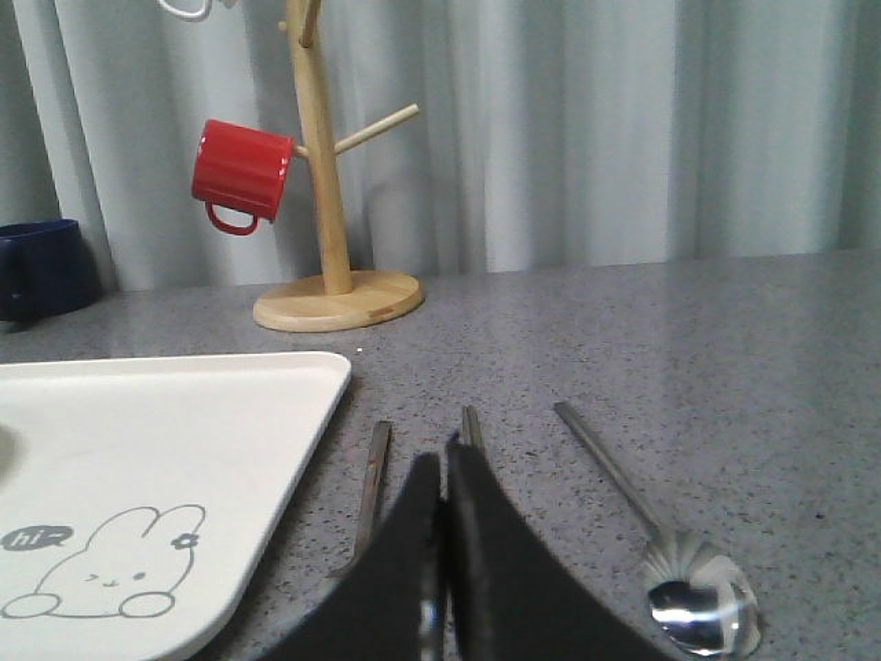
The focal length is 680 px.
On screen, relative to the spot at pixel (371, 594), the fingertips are higher.
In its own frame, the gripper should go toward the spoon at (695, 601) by 3 in to the right and 4 in down.
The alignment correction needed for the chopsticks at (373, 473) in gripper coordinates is 1 in to the left and 5 in down.
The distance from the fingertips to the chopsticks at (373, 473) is 9 in.
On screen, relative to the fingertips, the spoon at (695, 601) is lower.
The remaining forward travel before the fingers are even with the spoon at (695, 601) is 3 in.
